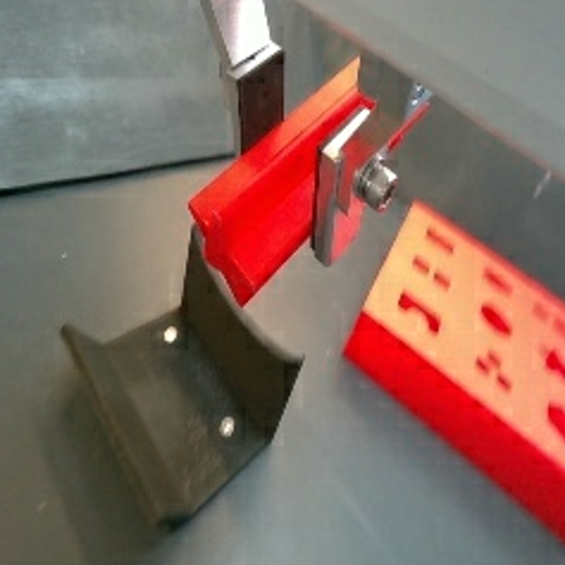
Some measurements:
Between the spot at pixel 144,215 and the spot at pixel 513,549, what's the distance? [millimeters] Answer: 406
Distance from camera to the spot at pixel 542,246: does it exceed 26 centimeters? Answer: Yes.
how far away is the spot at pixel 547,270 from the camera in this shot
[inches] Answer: 19.9
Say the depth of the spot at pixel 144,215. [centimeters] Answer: 39.3
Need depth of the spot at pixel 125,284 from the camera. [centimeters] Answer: 33.0
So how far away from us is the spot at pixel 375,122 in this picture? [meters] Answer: 0.104
